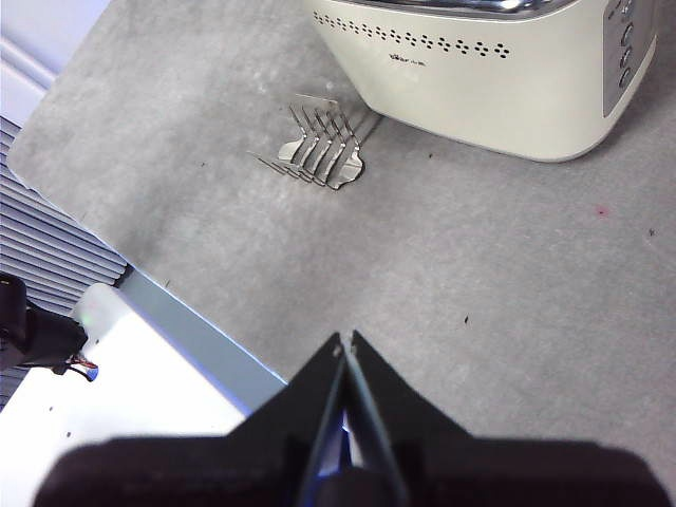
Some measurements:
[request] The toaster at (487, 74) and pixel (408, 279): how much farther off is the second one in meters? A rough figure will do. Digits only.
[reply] 0.11
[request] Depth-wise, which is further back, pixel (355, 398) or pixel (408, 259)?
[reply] pixel (408, 259)
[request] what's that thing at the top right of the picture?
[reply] it's a cream-colored toaster with buttons on its end.
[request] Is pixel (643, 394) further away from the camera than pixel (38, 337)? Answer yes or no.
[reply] No
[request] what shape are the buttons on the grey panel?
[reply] they're round.
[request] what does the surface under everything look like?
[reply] a grey, slightly speckled tabletop
